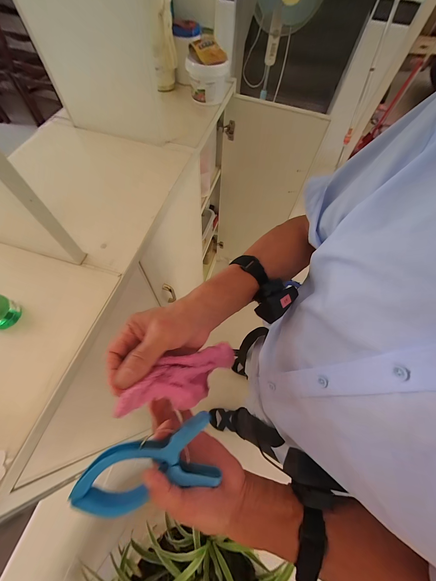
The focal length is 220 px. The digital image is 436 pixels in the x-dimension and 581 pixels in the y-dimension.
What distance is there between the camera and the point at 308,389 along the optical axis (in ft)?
0.82

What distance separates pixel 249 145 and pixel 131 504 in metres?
1.07

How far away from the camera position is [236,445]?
1.05m

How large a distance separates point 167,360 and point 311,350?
6.42 inches

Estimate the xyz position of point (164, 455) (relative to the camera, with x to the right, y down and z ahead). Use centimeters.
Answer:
(-5.8, 17.8, 24.2)

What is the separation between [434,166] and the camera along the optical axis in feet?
0.57

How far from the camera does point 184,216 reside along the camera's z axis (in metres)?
0.77

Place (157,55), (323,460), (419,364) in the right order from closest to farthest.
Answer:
1. (419,364)
2. (323,460)
3. (157,55)

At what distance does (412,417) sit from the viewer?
0.16m

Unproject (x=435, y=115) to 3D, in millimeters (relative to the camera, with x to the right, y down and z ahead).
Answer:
(174, -140, 180)

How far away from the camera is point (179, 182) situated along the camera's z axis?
64.9 cm

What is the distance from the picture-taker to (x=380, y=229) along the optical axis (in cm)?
20.4

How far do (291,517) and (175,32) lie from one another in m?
1.07

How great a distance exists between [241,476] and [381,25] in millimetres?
2492

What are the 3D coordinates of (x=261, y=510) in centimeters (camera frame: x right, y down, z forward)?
(4.8, 24.4, 24.9)

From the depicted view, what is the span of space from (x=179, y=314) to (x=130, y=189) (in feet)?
1.83

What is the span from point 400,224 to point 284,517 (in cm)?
31.9

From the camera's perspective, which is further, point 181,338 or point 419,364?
point 181,338

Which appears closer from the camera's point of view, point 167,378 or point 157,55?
point 167,378

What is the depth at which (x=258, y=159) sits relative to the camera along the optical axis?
0.93m

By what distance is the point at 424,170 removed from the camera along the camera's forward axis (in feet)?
0.59

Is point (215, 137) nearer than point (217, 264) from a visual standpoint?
Yes

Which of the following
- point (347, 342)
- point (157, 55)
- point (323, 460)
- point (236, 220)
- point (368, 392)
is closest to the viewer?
point (368, 392)
